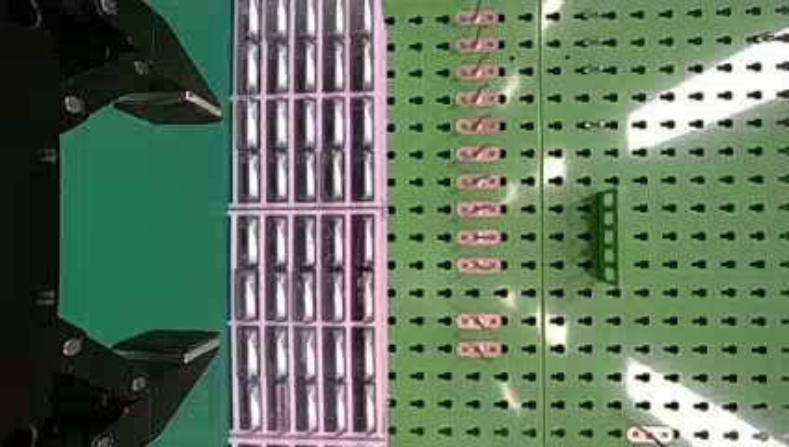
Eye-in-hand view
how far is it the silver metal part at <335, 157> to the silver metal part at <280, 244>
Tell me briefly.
approx 14.9 cm
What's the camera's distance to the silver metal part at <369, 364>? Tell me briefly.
56.8 cm, roughly.
